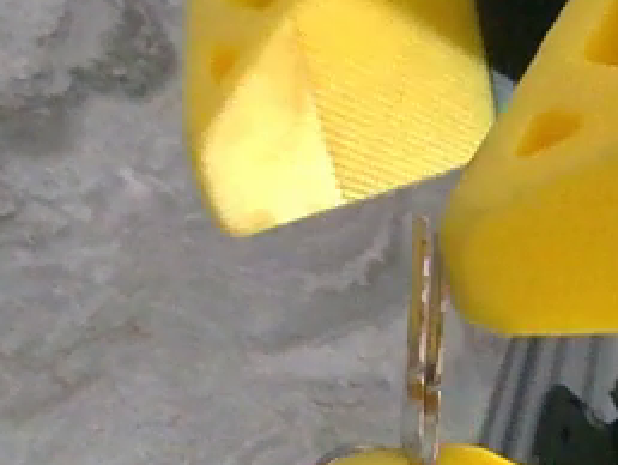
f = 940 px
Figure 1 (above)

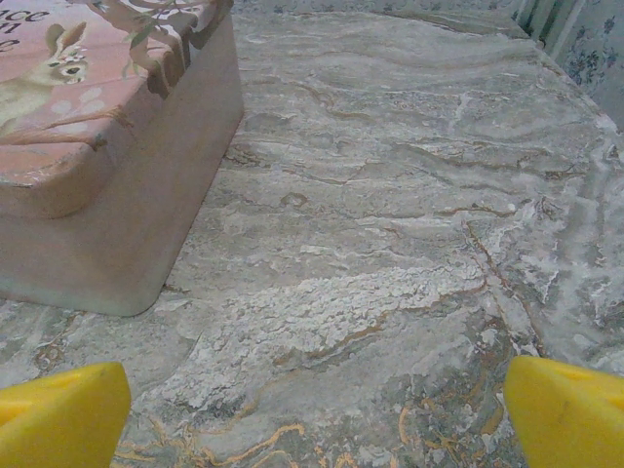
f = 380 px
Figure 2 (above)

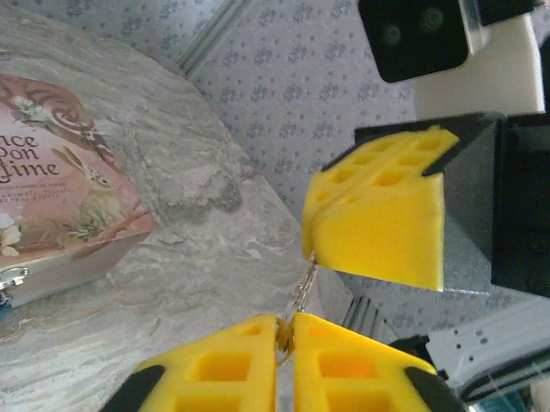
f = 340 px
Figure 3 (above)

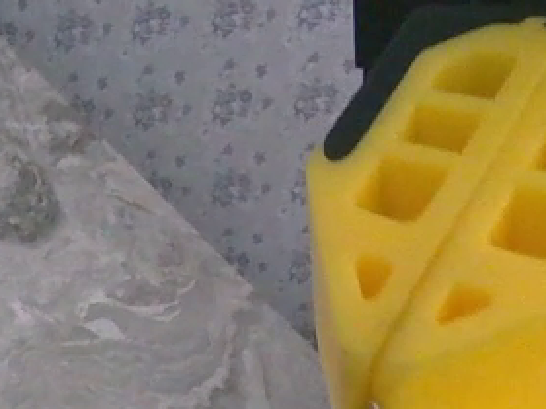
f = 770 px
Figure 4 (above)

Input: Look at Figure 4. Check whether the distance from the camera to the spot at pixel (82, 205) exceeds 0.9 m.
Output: No
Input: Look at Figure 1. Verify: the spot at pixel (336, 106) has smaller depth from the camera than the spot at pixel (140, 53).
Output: Yes
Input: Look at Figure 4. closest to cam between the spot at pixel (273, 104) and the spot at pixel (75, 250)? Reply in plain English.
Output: the spot at pixel (75, 250)
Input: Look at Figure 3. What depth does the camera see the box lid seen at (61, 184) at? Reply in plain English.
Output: That's 0.261 m.
